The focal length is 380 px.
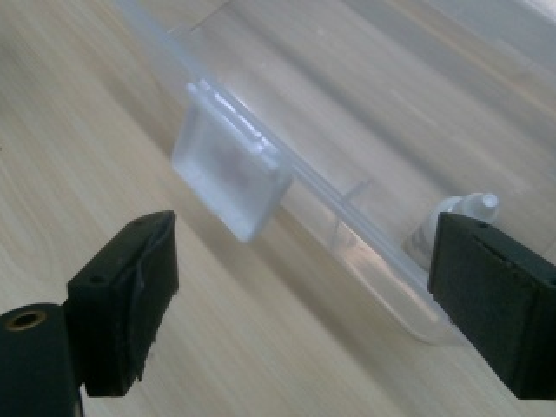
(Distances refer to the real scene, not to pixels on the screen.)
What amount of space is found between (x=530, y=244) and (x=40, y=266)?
0.32m

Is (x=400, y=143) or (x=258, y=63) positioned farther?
(x=258, y=63)

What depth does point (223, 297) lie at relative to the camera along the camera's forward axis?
0.791ft

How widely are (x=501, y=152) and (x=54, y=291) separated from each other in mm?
318

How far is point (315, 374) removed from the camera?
22.3cm

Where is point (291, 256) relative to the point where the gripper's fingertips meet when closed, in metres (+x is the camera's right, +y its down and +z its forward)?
(0.002, 0.025, 0.134)

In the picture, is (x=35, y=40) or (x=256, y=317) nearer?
(x=256, y=317)

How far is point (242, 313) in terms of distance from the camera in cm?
23.7

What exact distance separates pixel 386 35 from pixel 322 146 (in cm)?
11.0

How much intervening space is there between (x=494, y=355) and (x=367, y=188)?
0.612ft

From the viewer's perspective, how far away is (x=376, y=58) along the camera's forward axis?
11.48 inches

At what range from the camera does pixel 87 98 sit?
298mm

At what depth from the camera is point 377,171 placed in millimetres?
262

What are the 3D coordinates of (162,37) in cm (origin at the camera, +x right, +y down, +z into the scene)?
(-9.5, -14.1, 30.8)

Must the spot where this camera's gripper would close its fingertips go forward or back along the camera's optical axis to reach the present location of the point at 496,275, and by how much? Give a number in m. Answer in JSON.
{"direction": "back", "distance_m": 0.035}

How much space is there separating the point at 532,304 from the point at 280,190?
0.384 ft

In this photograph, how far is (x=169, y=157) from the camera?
0.28 m

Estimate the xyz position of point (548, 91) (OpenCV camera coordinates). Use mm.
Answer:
(193, -84, 273)

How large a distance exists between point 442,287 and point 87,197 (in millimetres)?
252

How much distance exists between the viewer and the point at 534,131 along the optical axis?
0.867 ft

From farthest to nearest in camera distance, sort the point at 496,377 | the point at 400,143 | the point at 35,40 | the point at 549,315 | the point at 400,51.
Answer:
1. the point at 35,40
2. the point at 400,51
3. the point at 400,143
4. the point at 496,377
5. the point at 549,315

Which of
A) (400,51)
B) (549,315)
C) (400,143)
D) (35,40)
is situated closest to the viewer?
(549,315)

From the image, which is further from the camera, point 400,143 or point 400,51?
point 400,51

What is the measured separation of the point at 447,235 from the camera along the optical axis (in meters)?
0.09

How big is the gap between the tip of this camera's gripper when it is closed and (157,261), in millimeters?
45

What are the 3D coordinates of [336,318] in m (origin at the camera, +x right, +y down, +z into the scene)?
(0.036, 0.068, 0.233)

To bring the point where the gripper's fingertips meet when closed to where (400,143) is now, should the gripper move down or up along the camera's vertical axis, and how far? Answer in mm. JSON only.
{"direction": "up", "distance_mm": 52}
